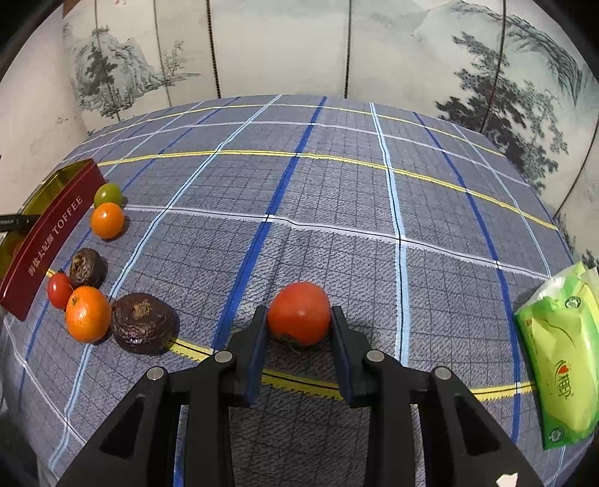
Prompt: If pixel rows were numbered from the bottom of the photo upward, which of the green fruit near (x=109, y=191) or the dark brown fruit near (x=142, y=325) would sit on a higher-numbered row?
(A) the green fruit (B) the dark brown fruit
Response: A

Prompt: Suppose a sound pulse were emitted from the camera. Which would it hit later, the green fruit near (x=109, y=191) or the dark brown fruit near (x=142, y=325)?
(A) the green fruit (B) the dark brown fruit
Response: A

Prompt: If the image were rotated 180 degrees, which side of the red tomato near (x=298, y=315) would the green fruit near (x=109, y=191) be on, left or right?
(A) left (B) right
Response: B

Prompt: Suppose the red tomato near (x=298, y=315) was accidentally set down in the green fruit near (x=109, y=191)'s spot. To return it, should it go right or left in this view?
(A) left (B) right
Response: B

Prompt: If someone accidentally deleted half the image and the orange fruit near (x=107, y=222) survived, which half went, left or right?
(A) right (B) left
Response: A

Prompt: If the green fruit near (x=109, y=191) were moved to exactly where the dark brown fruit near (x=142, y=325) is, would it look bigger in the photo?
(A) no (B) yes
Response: B

